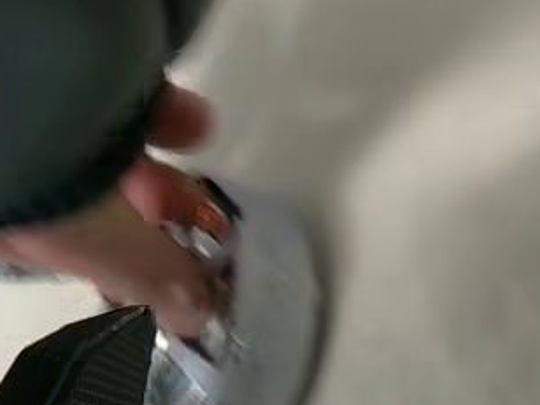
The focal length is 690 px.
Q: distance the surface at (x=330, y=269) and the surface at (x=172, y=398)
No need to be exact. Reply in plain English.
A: Straight-line distance, the surface at (x=330, y=269) to the surface at (x=172, y=398): 5 cm.
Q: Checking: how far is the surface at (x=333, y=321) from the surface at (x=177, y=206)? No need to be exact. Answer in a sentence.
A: The distance separating the surface at (x=333, y=321) and the surface at (x=177, y=206) is roughly 5 cm.
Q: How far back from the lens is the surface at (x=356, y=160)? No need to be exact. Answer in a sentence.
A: The camera sees the surface at (x=356, y=160) at a depth of 19 cm.
